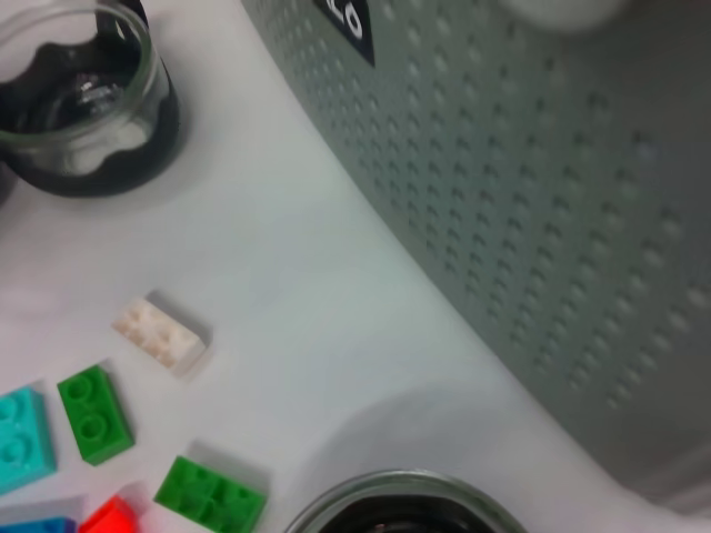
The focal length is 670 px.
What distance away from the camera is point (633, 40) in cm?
9.5

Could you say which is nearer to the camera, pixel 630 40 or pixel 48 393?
pixel 630 40

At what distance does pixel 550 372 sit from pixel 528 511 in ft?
0.16

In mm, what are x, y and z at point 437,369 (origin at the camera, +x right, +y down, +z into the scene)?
(26, 35, 239)

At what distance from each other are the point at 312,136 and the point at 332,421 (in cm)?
12.6

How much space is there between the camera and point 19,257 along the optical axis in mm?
277

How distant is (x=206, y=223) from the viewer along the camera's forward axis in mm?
277

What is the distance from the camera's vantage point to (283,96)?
1.003ft

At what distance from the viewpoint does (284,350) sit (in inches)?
9.75

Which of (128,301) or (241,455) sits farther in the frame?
(128,301)

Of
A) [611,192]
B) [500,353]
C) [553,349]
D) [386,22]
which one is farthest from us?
[500,353]

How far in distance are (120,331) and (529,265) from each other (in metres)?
0.16

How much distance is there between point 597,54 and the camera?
102 mm

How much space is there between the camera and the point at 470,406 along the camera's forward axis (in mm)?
231

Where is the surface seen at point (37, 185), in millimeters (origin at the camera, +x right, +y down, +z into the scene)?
(-130, -34, 271)

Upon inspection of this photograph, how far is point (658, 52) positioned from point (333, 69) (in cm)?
13.7

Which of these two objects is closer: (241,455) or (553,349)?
(553,349)

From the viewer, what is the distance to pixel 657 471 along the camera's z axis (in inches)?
7.04

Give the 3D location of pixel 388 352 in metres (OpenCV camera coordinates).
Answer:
(0.009, 0.030, 0.243)

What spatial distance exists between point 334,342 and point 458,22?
14.0cm

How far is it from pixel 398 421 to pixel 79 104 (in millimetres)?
191

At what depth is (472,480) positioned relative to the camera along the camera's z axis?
0.22 metres

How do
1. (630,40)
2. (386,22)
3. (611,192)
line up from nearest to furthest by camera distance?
(630,40)
(611,192)
(386,22)
